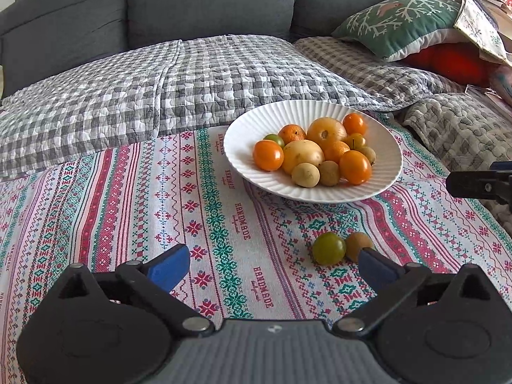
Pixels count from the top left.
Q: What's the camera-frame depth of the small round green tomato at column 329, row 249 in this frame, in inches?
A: Depth: 8.5 in.
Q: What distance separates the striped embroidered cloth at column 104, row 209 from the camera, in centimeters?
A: 26.3 cm.
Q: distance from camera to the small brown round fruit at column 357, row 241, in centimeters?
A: 22.2 cm from the camera.
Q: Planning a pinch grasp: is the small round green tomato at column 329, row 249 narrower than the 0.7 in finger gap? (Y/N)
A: N.
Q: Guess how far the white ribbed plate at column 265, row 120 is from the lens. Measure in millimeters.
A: 356 mm or so.
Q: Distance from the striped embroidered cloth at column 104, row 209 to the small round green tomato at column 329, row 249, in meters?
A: Looks like 0.253 m.
